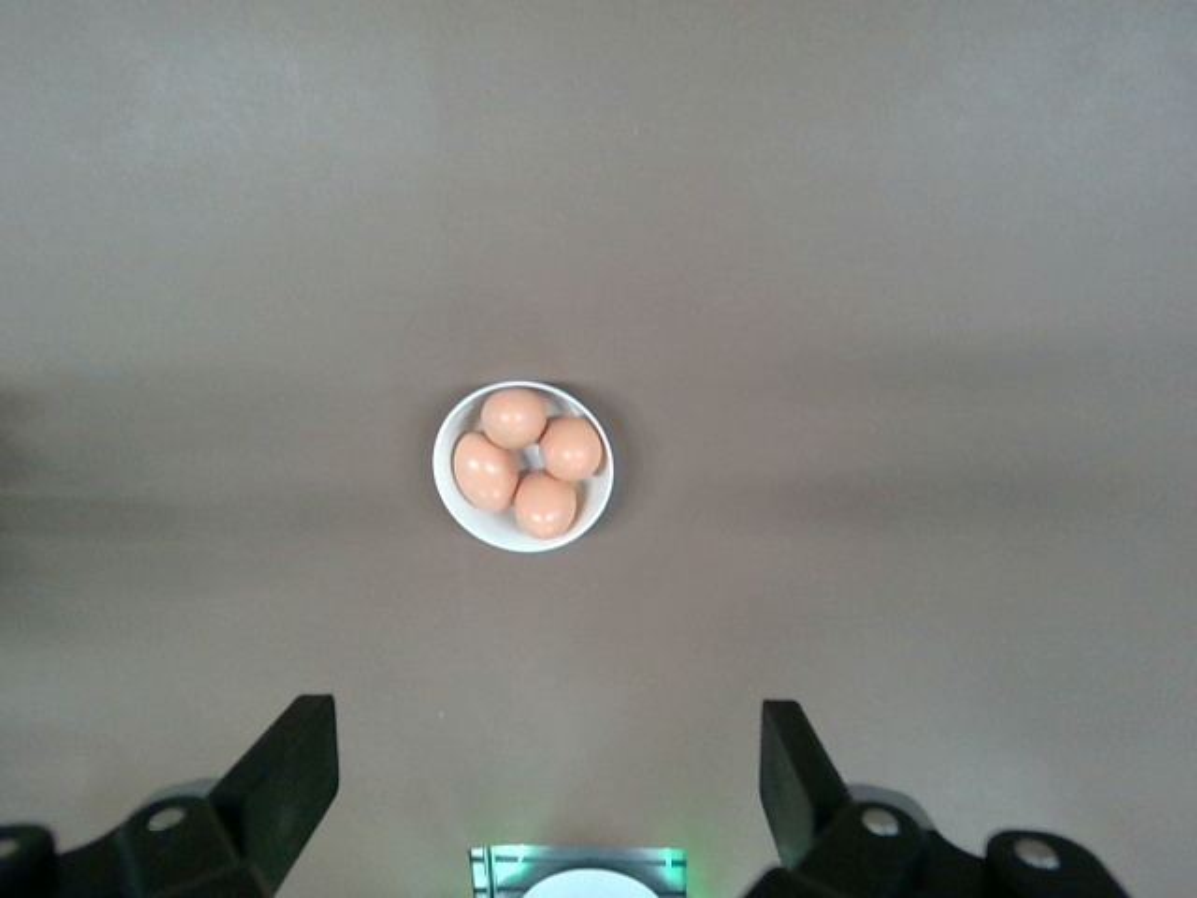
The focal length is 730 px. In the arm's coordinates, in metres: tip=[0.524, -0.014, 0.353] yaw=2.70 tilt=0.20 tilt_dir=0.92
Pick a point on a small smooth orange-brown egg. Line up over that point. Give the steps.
Small smooth orange-brown egg: pixel (513, 412)
Spot straight below the gripper: (603, 381)
Offset right in the picture: about -0.056 m
Offset up in the picture: about -0.009 m
Picture right, in the arm's axes = (cos(yaw), sin(yaw)) = (cos(2.70), sin(2.70)) = (-0.904, 0.427)
Picture up, in the arm's axes = (-sin(yaw), cos(yaw)) = (-0.427, -0.904)
Move = offset right * picture right + offset up * picture up = -0.056 * (-0.904, 0.427) + (-0.009) * (-0.427, -0.904) = (0.054, -0.016) m
New position = tip + move = (0.524, -0.014) + (0.054, -0.016) = (0.578, -0.030) m
Length of the move = sqrt(0.054^2 + (-0.016)^2) = 0.056 m
Already lined up (within 0.02 m)? 0.056 >= 0.02, so no
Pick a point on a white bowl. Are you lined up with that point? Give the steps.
White bowl: pixel (496, 528)
Spot straight below the gripper: (603, 381)
Offset right in the picture: about -0.074 m
Offset up in the picture: about -0.096 m
Picture right, in the arm's axes = (cos(yaw), sin(yaw)) = (cos(2.70), sin(2.70)) = (-0.904, 0.427)
Picture up, in the arm's axes = (-sin(yaw), cos(yaw)) = (-0.427, -0.904)
Move = offset right * picture right + offset up * picture up = -0.074 * (-0.904, 0.427) + (-0.096) * (-0.427, -0.904) = (0.108, 0.055) m
New position = tip + move = (0.524, -0.014) + (0.108, 0.055) = (0.632, 0.041) m
Length of the move = sqrt(0.108^2 + 0.055^2) = 0.121 m
Lined up (within 0.02 m)? 0.121 >= 0.02, so no
